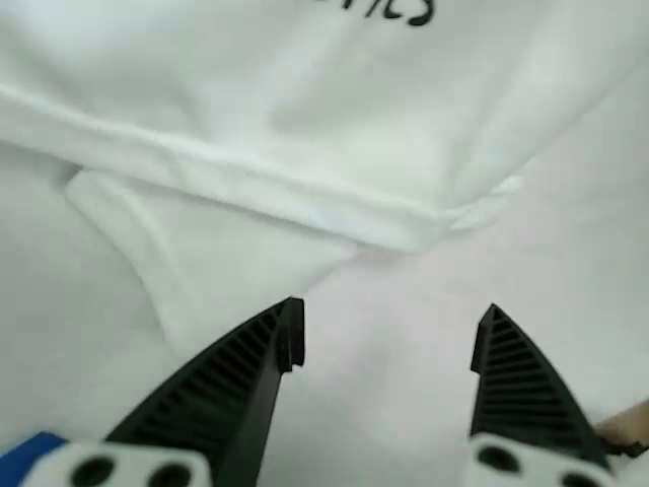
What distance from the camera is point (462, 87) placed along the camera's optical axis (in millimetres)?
156

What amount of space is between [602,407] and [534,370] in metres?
0.173

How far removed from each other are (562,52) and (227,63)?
11.1 cm

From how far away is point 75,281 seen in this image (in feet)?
0.584

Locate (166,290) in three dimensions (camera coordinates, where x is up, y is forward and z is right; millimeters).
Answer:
(-19, 182, -62)

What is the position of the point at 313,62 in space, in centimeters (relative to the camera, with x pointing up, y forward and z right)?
(5.9, 15.0, -0.3)

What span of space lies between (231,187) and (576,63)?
0.412 feet

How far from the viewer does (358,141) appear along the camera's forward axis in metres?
0.162

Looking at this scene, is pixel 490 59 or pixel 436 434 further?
pixel 436 434

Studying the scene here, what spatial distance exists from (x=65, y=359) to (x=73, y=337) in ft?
0.042

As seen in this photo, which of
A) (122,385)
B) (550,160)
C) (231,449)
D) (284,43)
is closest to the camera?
(231,449)

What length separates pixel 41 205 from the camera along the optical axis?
6.44 inches

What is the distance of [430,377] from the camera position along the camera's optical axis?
0.213m

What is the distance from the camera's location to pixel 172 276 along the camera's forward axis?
179 millimetres

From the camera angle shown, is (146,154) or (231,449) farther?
(146,154)

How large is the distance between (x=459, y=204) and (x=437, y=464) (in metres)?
0.147

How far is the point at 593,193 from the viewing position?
178 millimetres

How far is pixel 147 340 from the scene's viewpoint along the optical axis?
19.4 centimetres

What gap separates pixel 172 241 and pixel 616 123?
168mm

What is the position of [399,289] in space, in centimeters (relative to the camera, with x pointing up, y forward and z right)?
(-1.9, 19.1, 3.1)

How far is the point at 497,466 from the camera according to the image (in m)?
0.075

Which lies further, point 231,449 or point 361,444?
point 361,444

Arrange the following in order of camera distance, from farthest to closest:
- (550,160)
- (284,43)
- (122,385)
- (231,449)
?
(122,385)
(550,160)
(284,43)
(231,449)
